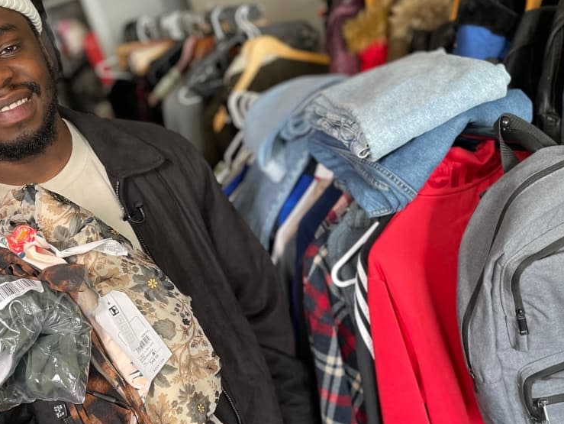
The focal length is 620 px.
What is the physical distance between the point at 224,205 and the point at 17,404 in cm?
50

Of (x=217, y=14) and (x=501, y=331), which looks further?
(x=217, y=14)

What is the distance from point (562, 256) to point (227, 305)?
50cm

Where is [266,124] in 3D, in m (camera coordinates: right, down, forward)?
(-0.03, -0.18, 1.26)

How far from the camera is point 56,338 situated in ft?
2.02

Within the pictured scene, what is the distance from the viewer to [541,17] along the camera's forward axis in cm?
107

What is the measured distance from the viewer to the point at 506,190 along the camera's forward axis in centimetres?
82

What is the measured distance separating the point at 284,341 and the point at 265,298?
0.09 m

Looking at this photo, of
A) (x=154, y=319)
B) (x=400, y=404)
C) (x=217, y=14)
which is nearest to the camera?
(x=154, y=319)

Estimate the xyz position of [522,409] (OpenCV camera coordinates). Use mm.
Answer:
(307, 253, 794)

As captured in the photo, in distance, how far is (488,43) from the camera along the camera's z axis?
3.82 feet

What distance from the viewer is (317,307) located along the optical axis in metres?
1.07

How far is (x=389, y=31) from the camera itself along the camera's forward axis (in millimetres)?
1574

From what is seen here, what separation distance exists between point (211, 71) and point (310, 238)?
1.13 meters

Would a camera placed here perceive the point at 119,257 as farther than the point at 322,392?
No

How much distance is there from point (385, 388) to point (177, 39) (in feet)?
7.25

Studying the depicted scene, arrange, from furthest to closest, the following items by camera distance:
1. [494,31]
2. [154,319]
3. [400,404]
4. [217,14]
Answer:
[217,14]
[494,31]
[400,404]
[154,319]

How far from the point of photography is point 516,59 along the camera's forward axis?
3.52 ft

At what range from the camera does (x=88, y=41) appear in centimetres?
401

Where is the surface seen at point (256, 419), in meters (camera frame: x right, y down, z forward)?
(-0.04, 0.33, 0.98)

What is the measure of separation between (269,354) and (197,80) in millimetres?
1260

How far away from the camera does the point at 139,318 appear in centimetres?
68
